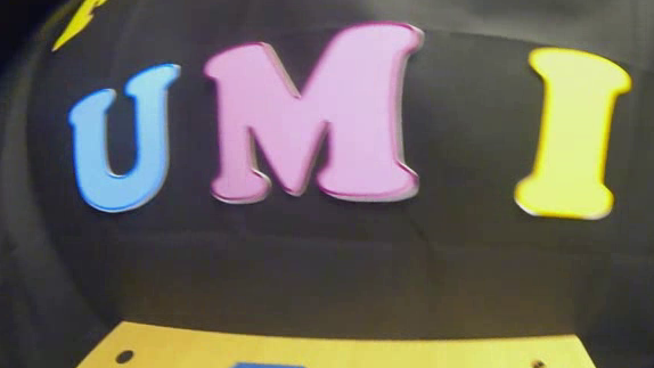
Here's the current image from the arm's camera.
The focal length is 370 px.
Prompt: How far do you reckon point column 229, row 81 is from the point @ column 393, row 361? I need it in inches. Leave out the unit.
Response: 24.6

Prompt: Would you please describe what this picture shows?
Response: Colorful letter shapes are set against a dark background, with a flat yellowish piece that has dark round spots at the bottom edge.

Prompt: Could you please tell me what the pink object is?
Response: A letter M

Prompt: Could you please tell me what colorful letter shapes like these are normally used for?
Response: They are normally used for spelling out words or helping children learn the alphabet.

Prompt: Which is nearer to the camera, would you say: point column 550, row 34 or point column 403, row 362?
Response: point column 550, row 34

